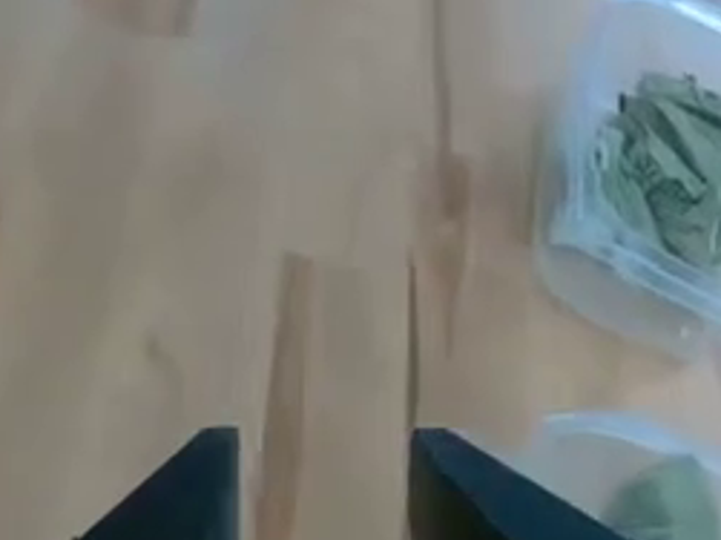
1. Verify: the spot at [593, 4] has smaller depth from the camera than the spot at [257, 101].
no
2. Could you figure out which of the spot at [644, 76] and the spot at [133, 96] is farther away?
the spot at [644, 76]
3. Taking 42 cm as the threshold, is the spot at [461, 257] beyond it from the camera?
no
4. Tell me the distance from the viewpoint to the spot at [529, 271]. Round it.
33 cm
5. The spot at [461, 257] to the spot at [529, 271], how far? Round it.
3 cm
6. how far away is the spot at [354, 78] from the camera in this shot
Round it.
36 cm
